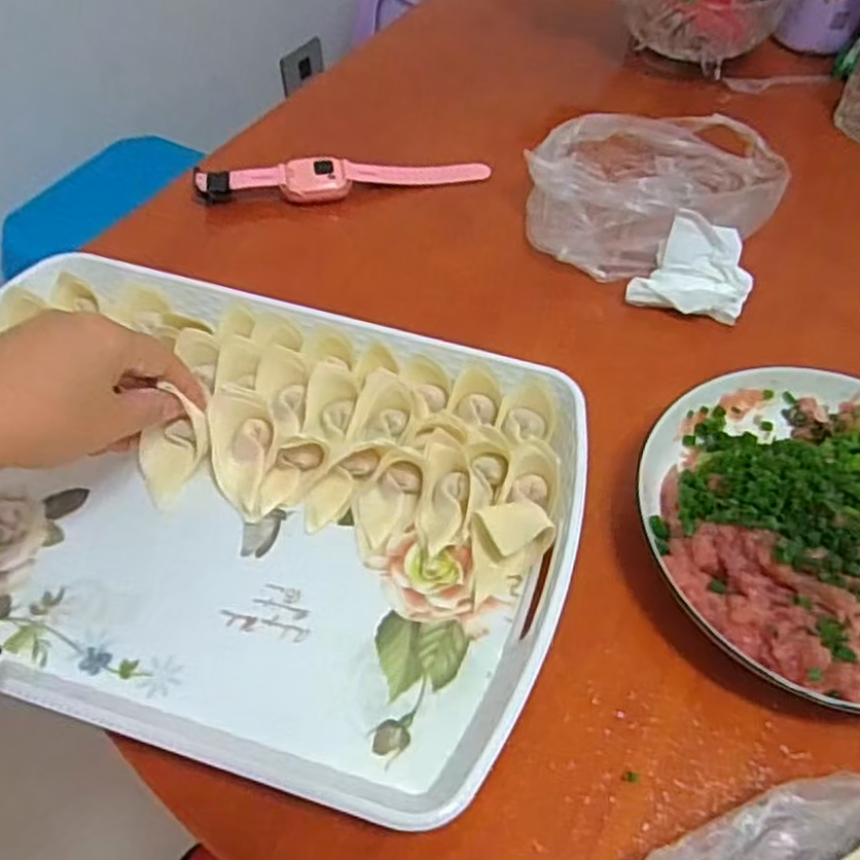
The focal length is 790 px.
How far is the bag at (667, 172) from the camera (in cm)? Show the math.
Edges: (527, 195), (784, 193)
Real size ~ 18.8 cm
Apparent size = sqrt((784 - 527)**2 + (195 - 193)**2) = 257 px
Depth = focal length * real size / apparent size = 790 * 18.8 / 257 = 57.8 cm
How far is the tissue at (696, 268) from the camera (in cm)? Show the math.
Edges: (627, 284), (743, 308)
Real size ~ 7.9 cm
Apparent size = sqrt((743 - 627)**2 + (308 - 284)**2) = 118 px
Depth = focal length * real size / apparent size = 790 * 7.9 / 118 = 52.9 cm
